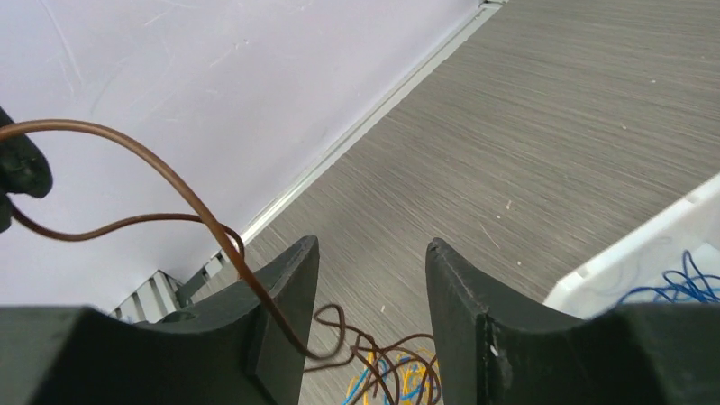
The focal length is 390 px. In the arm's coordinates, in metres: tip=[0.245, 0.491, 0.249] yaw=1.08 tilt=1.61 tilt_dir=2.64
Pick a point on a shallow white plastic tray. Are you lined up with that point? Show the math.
Shallow white plastic tray: pixel (709, 225)
Spot straight below the gripper: (483, 401)
Offset right in the picture ≈ 0.191 m
Offset up in the picture ≈ 0.090 m
Picture right, in the arm's axes = (cos(yaw), sin(yaw)) = (cos(1.08), sin(1.08)) = (0.471, 0.882)
Picture up, in the arm's axes = (-sin(yaw), cos(yaw)) = (-0.882, 0.471)
Move = offset right × picture right + offset up × picture up = 0.191 × (0.471, 0.882) + 0.090 × (-0.882, 0.471) = (0.011, 0.211) m
Target = tip + move = (0.245, 0.491) + (0.011, 0.211) = (0.256, 0.702) m
Length of the move = √(0.011² + 0.211²) = 0.211 m
Lined up (within 0.02 m)? 0.211 ≥ 0.02, so no
